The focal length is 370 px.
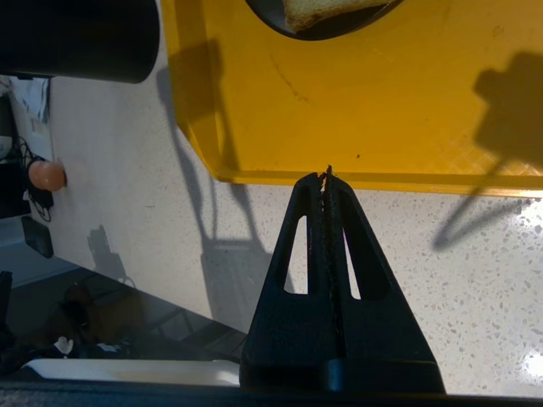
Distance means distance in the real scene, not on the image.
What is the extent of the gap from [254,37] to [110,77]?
0.697 ft

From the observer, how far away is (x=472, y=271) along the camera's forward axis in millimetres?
253

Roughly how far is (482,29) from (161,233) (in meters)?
0.438

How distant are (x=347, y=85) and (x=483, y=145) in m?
0.111

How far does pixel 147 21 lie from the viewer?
430mm

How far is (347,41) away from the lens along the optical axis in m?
0.279

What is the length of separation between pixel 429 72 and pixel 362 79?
0.051m

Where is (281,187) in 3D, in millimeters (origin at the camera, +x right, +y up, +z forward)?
(10, 16, 354)

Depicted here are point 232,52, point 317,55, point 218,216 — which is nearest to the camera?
point 317,55

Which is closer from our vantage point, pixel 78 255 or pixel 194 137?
pixel 194 137

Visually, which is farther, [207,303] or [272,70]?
[207,303]

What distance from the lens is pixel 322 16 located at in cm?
26.1

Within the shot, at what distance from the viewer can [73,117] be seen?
24.59 inches

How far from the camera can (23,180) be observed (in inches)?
34.67

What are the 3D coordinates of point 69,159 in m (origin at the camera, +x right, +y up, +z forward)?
(-0.371, 0.080, 0.679)

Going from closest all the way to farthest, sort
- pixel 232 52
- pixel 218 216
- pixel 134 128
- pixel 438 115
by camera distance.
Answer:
pixel 438 115
pixel 232 52
pixel 218 216
pixel 134 128

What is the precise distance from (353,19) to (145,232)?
16.47 inches

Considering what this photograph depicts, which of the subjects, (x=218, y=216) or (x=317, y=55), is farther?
(x=218, y=216)

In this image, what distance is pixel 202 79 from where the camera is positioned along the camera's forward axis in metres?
0.389

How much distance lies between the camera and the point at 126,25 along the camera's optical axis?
414 mm

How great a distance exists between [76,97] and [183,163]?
291 millimetres

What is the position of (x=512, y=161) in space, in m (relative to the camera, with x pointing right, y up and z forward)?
(0.152, 0.026, 0.221)

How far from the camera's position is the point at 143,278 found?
58.1cm
